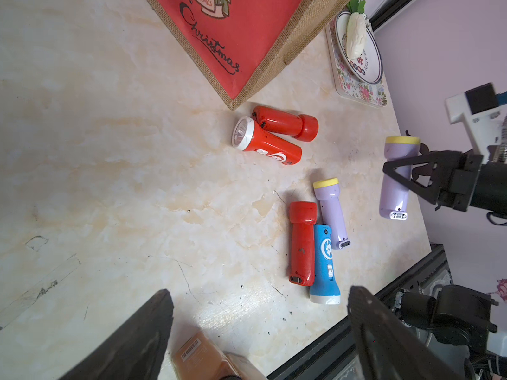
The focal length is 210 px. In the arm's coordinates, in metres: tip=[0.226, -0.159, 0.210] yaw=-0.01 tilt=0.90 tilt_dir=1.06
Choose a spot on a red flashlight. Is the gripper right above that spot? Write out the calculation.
Red flashlight: pixel (304, 210)
Spot straight below the gripper: (175, 269)
Gap right in the picture ≈ 0.181 m
Gap up in the picture ≈ 0.078 m
Picture right, in the arm's axes = (cos(yaw), sin(yaw)) = (cos(-0.01), sin(-0.01)) = (1.000, -0.010)
Picture up, in the arm's axes = (-sin(yaw), cos(yaw)) = (0.010, 1.000)
Move = gap right × picture right + gap up × picture up = 0.181 × (1.000, -0.010) + 0.078 × (0.010, 1.000) = (0.182, 0.076) m
New position = tip + move = (0.226, -0.159) + (0.182, 0.076) = (0.408, -0.083) m
Distance to move = √(0.182² + 0.076²) = 0.197 m
Lined up (within 0.02 m)? 0.197 ≥ 0.02, so no
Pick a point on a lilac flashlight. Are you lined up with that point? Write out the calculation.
Lilac flashlight: pixel (327, 189)
Spot straight below the gripper: (175, 269)
Gap right in the picture ≈ 0.240 m
Gap up in the picture ≈ 0.118 m
Picture right, in the arm's axes = (cos(yaw), sin(yaw)) = (cos(-0.01), sin(-0.01)) = (1.000, -0.010)
Picture up, in the arm's axes = (-sin(yaw), cos(yaw)) = (0.010, 1.000)
Move = gap right × picture right + gap up × picture up = 0.240 × (1.000, -0.010) + 0.118 × (0.010, 1.000) = (0.241, 0.116) m
New position = tip + move = (0.226, -0.159) + (0.241, 0.116) = (0.467, -0.043) m
Distance to move = √(0.241² + 0.116²) = 0.267 m
Lined up (within 0.02 m)? 0.267 ≥ 0.02, so no
